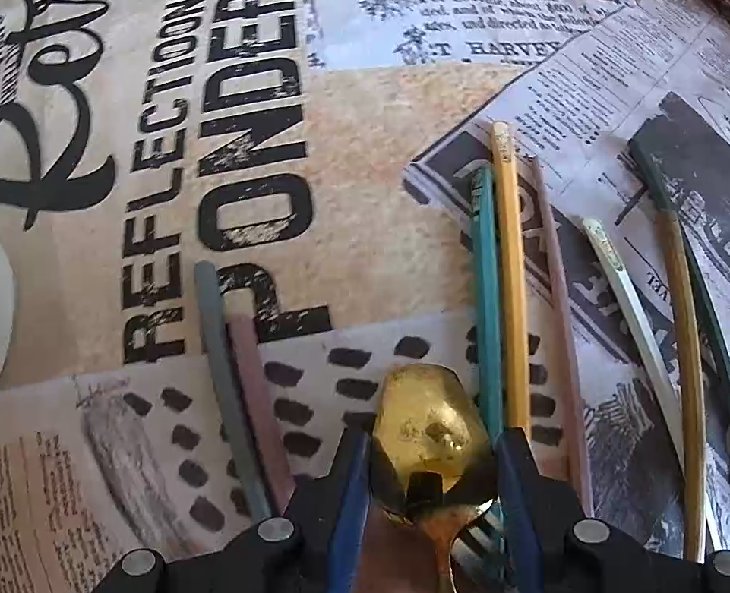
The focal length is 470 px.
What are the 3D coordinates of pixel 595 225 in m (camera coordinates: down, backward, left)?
(-0.027, -0.152, -0.081)

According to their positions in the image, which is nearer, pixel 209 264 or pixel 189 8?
pixel 209 264

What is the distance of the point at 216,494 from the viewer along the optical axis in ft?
0.398

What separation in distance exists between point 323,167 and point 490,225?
6.1 centimetres

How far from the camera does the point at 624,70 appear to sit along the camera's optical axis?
18.4 cm

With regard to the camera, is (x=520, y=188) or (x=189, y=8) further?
(x=189, y=8)

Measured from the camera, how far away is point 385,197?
15.5 cm

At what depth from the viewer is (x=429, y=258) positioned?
147 millimetres

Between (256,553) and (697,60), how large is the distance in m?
0.311

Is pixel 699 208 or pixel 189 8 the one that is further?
pixel 189 8

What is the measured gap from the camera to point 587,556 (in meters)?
0.063

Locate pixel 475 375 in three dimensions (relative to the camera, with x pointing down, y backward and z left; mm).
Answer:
(23, -134, -33)

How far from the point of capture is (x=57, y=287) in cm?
14.3

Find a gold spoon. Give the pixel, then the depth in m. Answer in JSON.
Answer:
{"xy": [431, 430], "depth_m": 0.114}

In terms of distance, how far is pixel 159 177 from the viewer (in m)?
0.159

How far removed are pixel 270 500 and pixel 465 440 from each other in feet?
0.185

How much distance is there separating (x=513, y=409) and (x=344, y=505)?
0.062 metres

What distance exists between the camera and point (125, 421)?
5.04 inches
